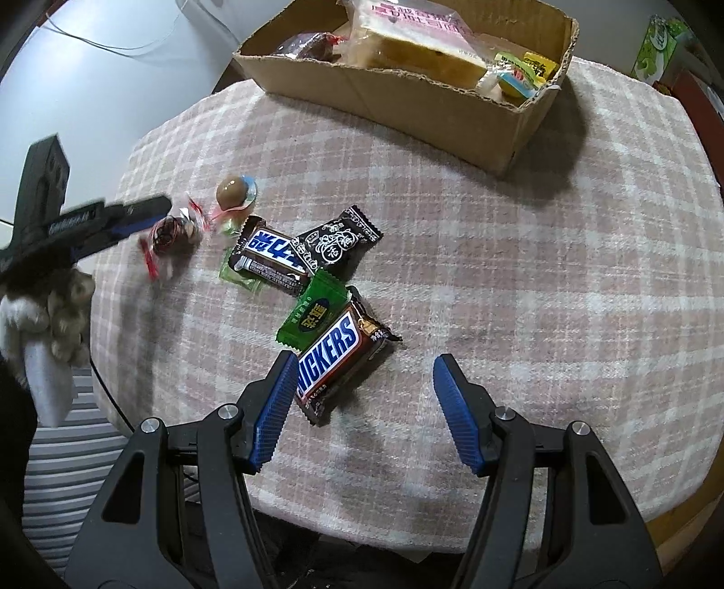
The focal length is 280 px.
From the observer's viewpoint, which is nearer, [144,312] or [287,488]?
[287,488]

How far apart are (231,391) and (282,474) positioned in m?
0.069

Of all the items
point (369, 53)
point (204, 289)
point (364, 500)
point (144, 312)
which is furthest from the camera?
point (144, 312)

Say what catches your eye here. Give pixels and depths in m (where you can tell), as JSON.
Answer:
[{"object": "black packet", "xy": [337, 240], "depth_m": 0.154}, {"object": "checked pink tablecloth", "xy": [521, 281], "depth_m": 0.136}, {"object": "cardboard box", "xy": [407, 95], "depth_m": 0.122}, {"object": "pale green packet", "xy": [240, 277], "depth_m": 0.184}, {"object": "green carton", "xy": [656, 45]}]

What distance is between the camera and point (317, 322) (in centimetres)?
15.4

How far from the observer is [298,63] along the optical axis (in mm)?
136

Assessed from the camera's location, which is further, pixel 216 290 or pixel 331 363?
pixel 216 290

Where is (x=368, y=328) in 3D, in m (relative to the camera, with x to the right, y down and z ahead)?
(0.002, 0.020, 0.135)

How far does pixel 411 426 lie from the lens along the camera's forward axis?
138mm

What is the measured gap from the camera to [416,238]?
0.158 metres

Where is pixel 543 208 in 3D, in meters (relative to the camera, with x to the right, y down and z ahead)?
(0.108, -0.047, 0.138)

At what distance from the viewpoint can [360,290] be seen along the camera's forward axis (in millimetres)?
161

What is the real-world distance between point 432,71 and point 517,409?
195 mm

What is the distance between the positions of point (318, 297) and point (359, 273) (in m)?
0.030

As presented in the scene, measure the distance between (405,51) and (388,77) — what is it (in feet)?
0.070

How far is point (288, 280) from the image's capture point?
0.512ft

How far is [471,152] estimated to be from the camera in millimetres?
141

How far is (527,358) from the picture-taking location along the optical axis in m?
0.127
